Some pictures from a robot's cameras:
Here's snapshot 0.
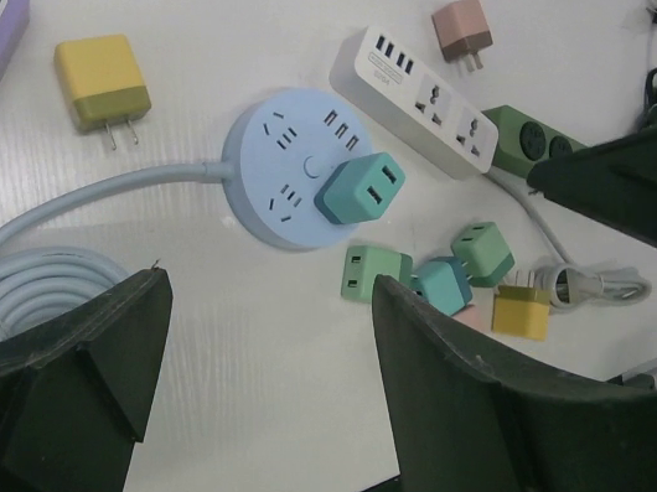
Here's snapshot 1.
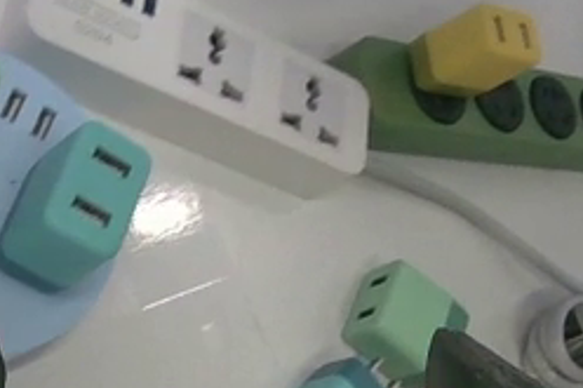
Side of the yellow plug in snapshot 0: right.
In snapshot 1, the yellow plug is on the right.
